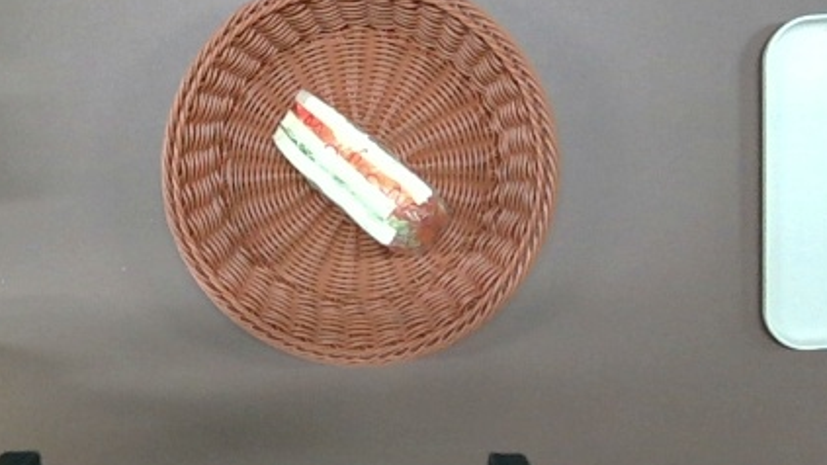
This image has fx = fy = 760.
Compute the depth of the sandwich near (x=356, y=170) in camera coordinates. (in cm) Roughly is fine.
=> 52 cm
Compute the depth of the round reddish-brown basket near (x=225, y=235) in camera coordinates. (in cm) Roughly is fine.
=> 60 cm
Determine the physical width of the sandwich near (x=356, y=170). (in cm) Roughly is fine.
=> 5 cm
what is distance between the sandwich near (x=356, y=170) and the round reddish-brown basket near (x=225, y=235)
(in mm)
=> 139 mm
